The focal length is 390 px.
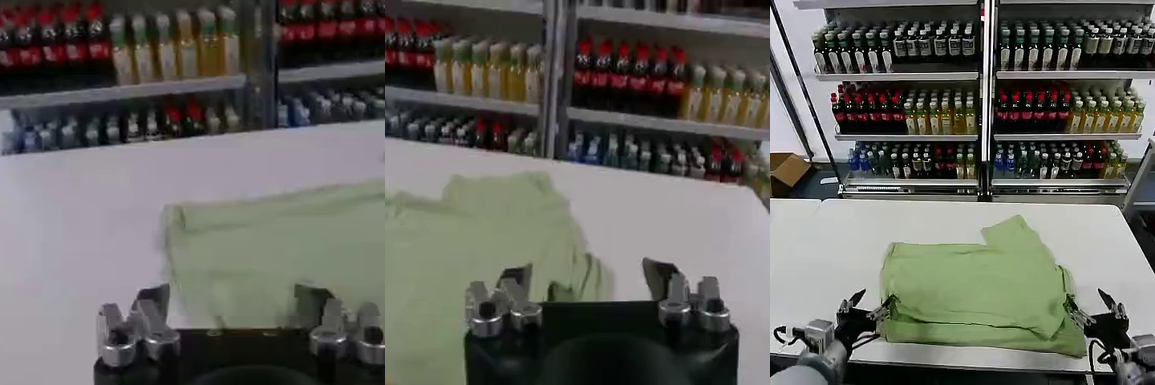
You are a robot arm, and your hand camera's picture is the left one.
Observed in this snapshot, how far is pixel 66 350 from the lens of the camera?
0.984ft

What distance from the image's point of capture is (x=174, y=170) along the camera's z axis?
558 mm

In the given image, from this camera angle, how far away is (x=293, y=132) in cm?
65.7

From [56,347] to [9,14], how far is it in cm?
131.7

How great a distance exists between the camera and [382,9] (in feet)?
4.211

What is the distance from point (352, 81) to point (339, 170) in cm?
124.6

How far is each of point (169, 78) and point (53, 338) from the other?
3.667 feet

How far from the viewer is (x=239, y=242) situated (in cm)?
40.1

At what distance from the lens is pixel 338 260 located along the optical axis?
0.360m

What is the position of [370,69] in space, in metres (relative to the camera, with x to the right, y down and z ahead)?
(0.632, -0.436, 1.338)

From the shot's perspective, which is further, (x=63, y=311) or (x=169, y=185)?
(x=169, y=185)

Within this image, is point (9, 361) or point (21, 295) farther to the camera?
point (21, 295)

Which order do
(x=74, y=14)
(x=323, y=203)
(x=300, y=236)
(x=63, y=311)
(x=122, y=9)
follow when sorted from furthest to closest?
(x=122, y=9) → (x=74, y=14) → (x=323, y=203) → (x=300, y=236) → (x=63, y=311)

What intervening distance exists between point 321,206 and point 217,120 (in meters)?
0.977

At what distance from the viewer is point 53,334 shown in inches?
12.41

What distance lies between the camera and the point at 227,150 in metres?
0.611

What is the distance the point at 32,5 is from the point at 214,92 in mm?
733

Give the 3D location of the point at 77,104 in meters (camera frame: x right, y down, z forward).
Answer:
(-0.441, -0.339, 1.511)

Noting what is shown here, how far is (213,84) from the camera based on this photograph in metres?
1.307

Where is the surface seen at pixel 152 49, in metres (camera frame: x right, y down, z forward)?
(-0.130, -0.467, 1.274)

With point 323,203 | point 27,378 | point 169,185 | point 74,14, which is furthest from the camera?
point 74,14

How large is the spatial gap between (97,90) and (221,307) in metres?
1.095

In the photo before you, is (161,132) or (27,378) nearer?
(27,378)
